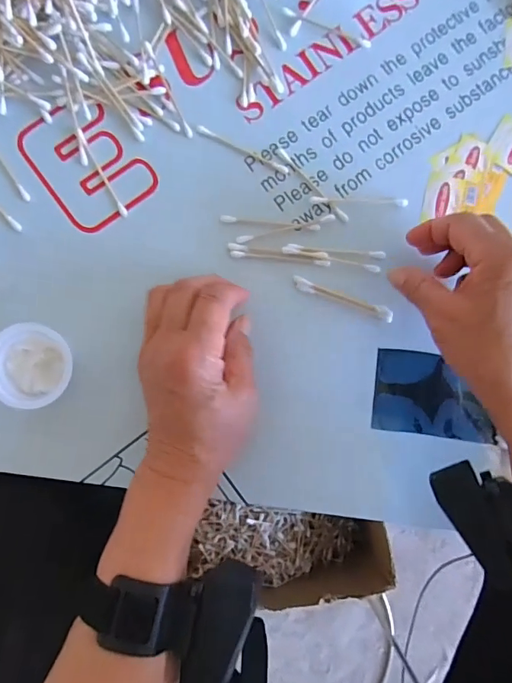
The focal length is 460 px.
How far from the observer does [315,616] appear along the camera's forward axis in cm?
77.0

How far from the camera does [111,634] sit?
0.242 m

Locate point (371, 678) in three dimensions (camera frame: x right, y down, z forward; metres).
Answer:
(0.191, 0.559, 0.759)

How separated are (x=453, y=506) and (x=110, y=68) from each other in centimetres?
38.1

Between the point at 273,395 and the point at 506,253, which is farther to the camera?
the point at 273,395

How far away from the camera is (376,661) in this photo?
0.761 m

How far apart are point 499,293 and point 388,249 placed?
10.4 centimetres

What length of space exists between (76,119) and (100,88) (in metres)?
0.028

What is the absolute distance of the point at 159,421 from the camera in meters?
0.278

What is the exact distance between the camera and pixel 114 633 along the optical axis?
242mm

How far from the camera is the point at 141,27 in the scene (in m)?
0.335

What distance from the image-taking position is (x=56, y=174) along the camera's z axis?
33.3 cm

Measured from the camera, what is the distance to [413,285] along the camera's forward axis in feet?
0.973

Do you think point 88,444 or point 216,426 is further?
point 88,444

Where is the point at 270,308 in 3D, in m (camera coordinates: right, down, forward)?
(0.011, -0.024, 0.334)

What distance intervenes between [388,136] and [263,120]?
0.096 meters

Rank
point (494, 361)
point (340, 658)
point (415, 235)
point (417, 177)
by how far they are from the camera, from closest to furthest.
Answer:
point (494, 361), point (415, 235), point (417, 177), point (340, 658)

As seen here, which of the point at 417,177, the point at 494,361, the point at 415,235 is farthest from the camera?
the point at 417,177

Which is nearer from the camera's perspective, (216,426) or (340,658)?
(216,426)

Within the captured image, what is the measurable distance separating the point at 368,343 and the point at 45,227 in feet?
0.816

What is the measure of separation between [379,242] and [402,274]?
0.154 feet

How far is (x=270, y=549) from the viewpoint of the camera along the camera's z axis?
26.48 inches

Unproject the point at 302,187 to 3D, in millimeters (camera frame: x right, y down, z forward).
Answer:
(35, -115, 342)
